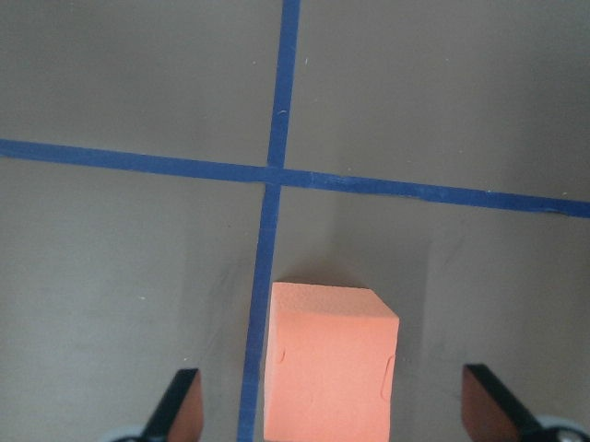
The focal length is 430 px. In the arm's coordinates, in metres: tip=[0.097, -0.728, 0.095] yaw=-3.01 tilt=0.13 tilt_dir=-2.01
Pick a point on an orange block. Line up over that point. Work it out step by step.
Orange block: at (333, 335)
Where the gripper would land: (317, 347)
Error right in the picture ≈ 0.008 m
Error up in the picture ≈ 0.005 m
Picture right, in the arm's axes = (cos(yaw), sin(yaw)) = (cos(-3.01), sin(-3.01)) = (-0.991, -0.131)
Picture up, in the arm's axes = (-sin(yaw), cos(yaw)) = (0.131, -0.991)
Move = error right · picture right + error up · picture up = 0.008 · (-0.991, -0.131) + 0.005 · (0.131, -0.991) = (-0.007, -0.006) m
Goal = tip + move = (0.097, -0.728) + (-0.007, -0.006) = (0.090, -0.734) m
Length of the move = √((-0.007)² + (-0.006)²) = 0.009 m
Lined up to begin with (within 0.02 m)? 0.009 < 0.02, so yes
